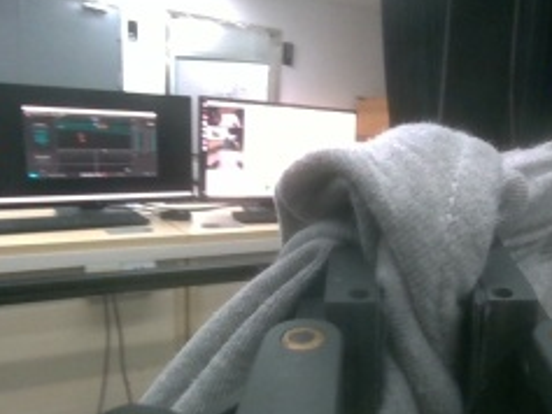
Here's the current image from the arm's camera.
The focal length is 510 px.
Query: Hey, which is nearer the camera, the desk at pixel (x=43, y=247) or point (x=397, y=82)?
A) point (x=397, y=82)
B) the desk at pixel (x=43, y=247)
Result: B
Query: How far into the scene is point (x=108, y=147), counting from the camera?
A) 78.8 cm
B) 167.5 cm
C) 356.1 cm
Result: B
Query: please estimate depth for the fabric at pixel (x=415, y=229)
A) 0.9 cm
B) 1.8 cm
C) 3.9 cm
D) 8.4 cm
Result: D
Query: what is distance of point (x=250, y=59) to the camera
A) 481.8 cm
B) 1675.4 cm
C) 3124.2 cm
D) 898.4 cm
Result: A
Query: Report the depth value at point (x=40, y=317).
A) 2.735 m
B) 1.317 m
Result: B
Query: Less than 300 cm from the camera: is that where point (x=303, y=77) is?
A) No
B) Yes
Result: A
